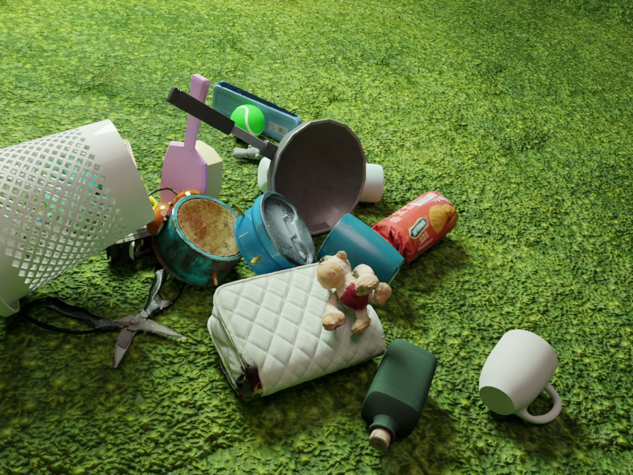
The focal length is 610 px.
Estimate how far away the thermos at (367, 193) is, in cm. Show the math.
Edges: (257, 177), (384, 184)
Real span across the view ~ 21.4 cm
Span in pixels = sqrt((384 - 257)**2 + (184 - 177)**2) = 127 px
Depth = focal length * real span / span in pixels = 610 * 21.4 / 127 = 102.8 cm
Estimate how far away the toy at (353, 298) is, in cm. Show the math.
Edges: (339, 251), (339, 326)
Real span across the view ~ 8.8 cm
Span in pixels = 326 - 251 = 75 px
Depth = focal length * real span / span in pixels = 610 * 8.8 / 75 = 71.6 cm
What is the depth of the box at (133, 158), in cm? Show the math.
Edges: (129, 142), (129, 237)
Real span across the view ~ 14.3 cm
Span in pixels = 237 - 142 = 95 px
Depth = focal length * real span / span in pixels = 610 * 14.3 / 95 = 91.8 cm
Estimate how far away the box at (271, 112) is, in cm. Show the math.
Edges: (213, 86), (295, 127)
Real span across the view ~ 17.9 cm
Span in pixels = sqrt((295 - 213)**2 + (127 - 86)**2) = 92 px
Depth = focal length * real span / span in pixels = 610 * 17.9 / 92 = 118.7 cm
